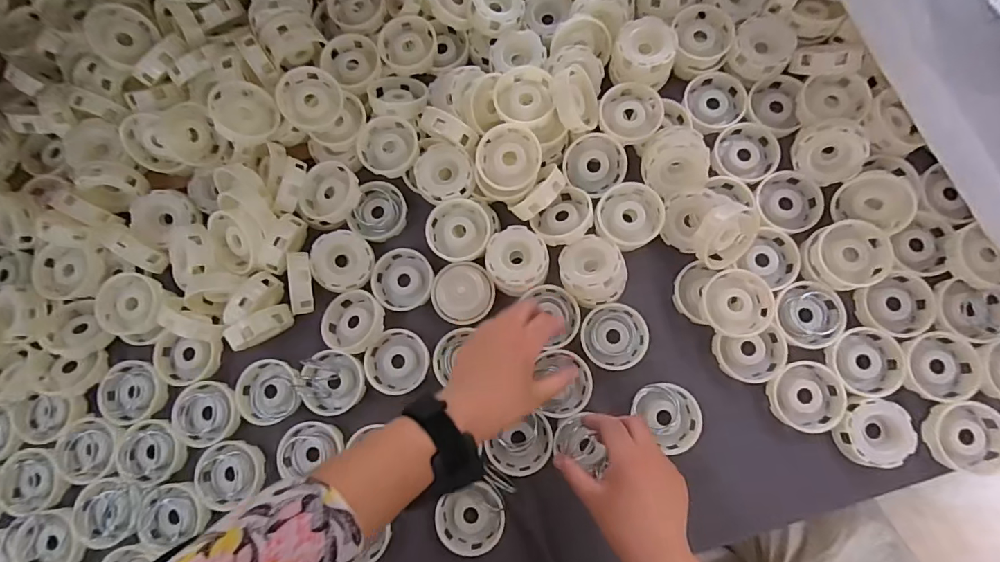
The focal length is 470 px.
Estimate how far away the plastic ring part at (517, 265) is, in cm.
48.1
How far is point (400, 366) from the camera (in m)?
0.486
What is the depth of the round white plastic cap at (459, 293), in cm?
48.5
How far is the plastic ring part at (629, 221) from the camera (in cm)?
47.9
